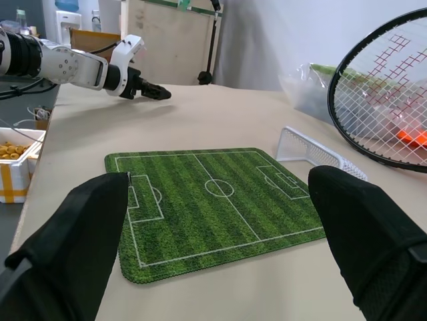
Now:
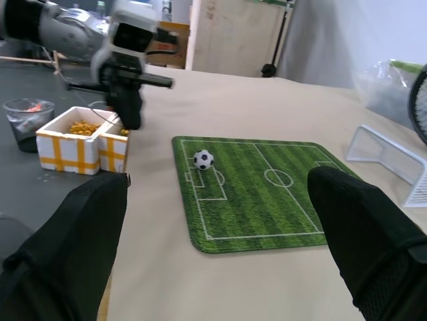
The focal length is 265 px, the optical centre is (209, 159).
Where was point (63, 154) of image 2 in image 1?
out of view
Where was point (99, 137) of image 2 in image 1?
[28, 159]
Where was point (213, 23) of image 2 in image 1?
[143, 33]
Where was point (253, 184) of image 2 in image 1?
[193, 198]
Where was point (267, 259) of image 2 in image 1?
[208, 278]
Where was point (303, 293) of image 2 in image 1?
[247, 308]
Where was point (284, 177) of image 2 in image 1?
[225, 186]
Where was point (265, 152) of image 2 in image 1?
[205, 162]
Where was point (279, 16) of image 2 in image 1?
[209, 24]
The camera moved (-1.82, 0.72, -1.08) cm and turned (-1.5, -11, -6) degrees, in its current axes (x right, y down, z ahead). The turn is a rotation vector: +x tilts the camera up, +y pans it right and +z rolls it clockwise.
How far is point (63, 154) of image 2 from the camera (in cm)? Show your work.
Same point in image 1: out of view, so can't triangulate
Estimated depth: about 135.9 cm
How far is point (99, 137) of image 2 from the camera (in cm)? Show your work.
Same point in image 1: (28, 159)
Lens distortion: small
Without the rotation = (28, 159) rotated by (1.5, 11, 6) degrees = (96, 138)
Shift in x = 96 - 99 = -3 px, too small to triangulate
Estimated depth: about 136.5 cm
